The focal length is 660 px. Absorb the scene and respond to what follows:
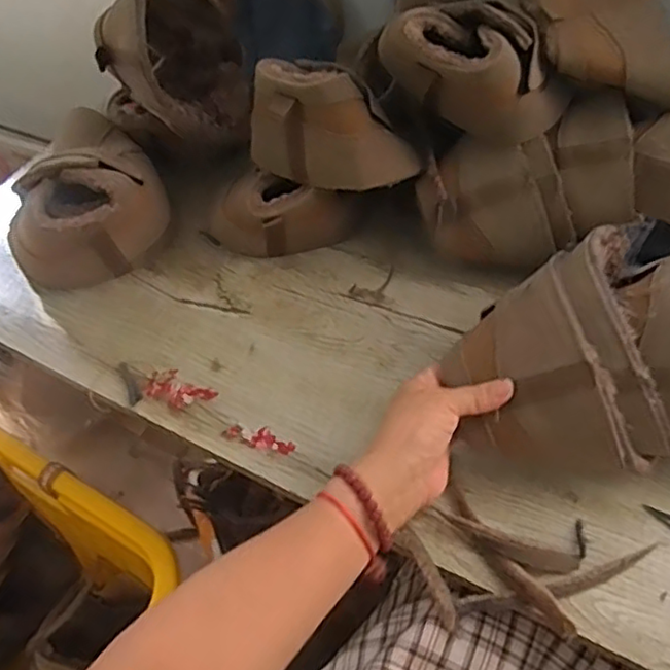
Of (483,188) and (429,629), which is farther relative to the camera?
(483,188)

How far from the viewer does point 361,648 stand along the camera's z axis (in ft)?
1.701

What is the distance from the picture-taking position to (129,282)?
0.726 metres

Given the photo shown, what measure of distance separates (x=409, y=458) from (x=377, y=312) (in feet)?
0.803

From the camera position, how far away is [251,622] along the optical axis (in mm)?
392

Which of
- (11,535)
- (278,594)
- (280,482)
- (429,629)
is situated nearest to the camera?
(278,594)

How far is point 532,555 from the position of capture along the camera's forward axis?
0.499 m

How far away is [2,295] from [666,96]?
0.704 meters

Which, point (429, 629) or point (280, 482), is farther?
point (280, 482)

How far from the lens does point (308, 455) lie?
1.914 feet

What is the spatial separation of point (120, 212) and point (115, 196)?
0.017m

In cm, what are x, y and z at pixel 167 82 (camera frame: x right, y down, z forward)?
(-19.2, -28.9, 73.8)

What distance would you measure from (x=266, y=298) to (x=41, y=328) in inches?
9.58

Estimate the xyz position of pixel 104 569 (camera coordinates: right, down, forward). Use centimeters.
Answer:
(-29.9, 30.3, 86.9)

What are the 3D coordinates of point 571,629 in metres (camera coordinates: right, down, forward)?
(0.163, 0.202, 0.462)

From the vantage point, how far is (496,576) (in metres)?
0.502

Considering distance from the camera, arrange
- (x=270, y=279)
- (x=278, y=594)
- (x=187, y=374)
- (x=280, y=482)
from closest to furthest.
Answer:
(x=278, y=594) < (x=280, y=482) < (x=187, y=374) < (x=270, y=279)

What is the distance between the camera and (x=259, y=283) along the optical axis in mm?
709

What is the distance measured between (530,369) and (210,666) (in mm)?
284

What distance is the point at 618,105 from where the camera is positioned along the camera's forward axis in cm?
61.4

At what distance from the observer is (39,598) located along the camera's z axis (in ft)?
3.464

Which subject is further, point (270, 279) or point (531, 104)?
point (270, 279)

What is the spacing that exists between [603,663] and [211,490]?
0.574 meters
